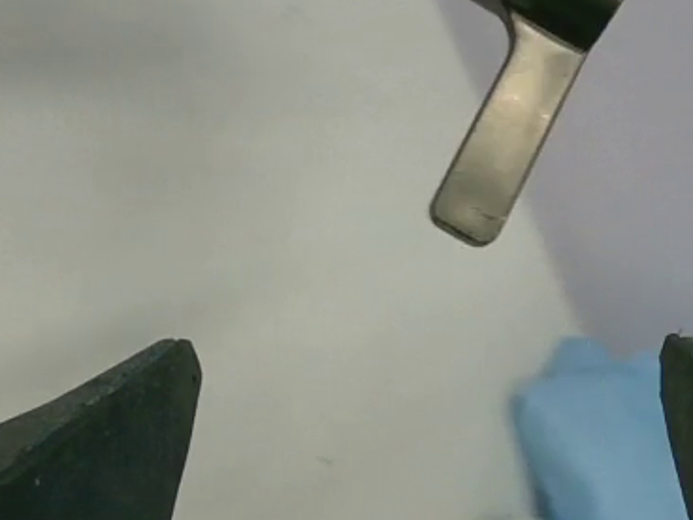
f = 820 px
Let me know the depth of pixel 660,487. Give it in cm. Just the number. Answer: 52.2
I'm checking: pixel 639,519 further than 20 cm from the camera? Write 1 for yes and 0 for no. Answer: 1
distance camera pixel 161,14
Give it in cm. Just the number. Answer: 45.3
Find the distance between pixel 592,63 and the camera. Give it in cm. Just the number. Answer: 71.3
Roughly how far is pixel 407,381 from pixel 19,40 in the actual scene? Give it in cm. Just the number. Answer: 27.9
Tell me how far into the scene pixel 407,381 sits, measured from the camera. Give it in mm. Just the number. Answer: 499
